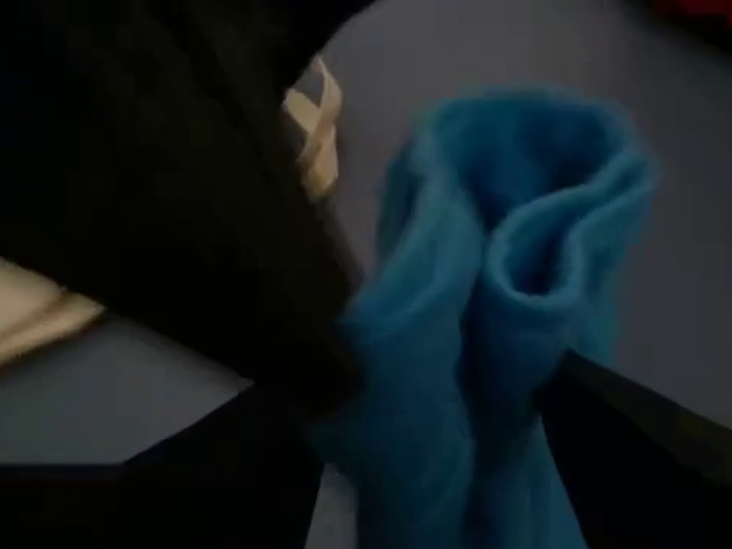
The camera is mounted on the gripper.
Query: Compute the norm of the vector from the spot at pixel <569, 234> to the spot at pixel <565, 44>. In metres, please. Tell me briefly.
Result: approx 0.372m
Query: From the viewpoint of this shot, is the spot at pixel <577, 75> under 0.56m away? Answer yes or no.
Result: yes
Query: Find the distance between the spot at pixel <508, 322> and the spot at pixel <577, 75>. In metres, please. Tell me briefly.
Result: My estimate is 0.363m.
